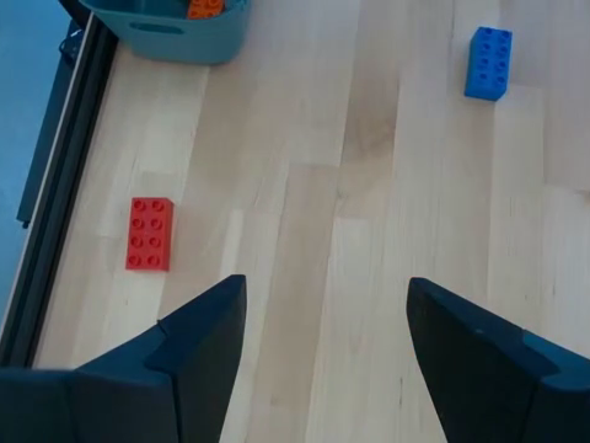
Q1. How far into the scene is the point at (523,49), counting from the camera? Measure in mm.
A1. The depth is 400 millimeters.

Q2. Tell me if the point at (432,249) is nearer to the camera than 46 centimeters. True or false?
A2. True.

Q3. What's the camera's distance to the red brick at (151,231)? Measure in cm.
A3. Estimated at 34.7 centimeters.

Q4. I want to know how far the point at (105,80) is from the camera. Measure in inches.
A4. Maybe 15.7 inches.

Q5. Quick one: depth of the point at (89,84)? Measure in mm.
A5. Roughly 388 millimeters.

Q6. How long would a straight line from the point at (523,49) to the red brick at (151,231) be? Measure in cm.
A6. 40.2 centimeters or so.

